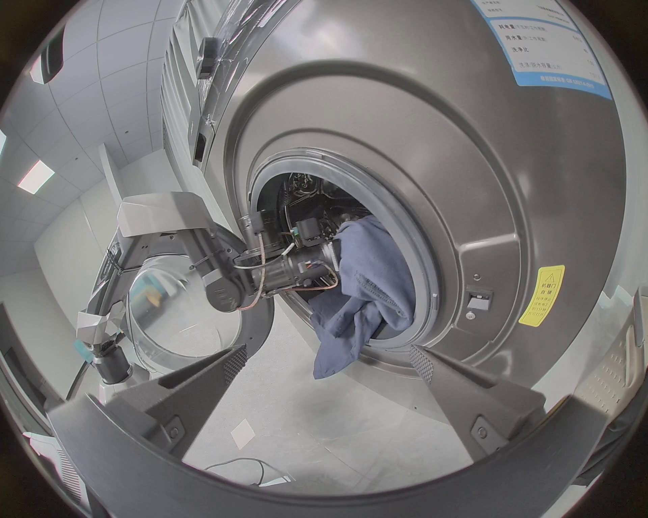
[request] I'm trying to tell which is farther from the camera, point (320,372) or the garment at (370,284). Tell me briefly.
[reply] That would be point (320,372).
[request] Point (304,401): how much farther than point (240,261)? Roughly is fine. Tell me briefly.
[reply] 0.25 meters more distance.
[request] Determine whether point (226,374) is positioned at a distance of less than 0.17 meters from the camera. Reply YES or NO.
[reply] YES.
